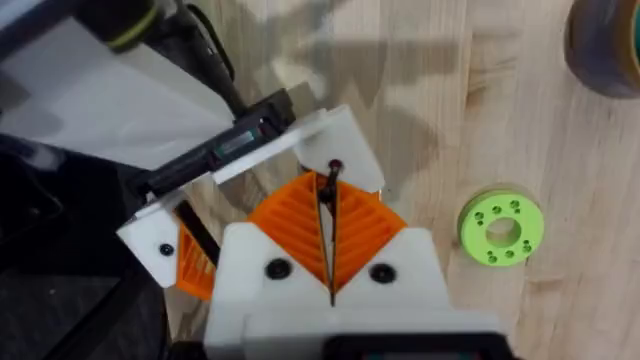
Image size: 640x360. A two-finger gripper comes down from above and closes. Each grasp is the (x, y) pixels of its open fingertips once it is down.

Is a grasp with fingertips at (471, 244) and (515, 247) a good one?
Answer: No

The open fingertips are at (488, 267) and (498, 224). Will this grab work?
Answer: Yes

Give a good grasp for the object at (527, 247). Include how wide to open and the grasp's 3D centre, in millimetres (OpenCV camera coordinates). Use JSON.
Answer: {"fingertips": [[457, 253], [498, 223]], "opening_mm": 57, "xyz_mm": [176, 74, 420]}

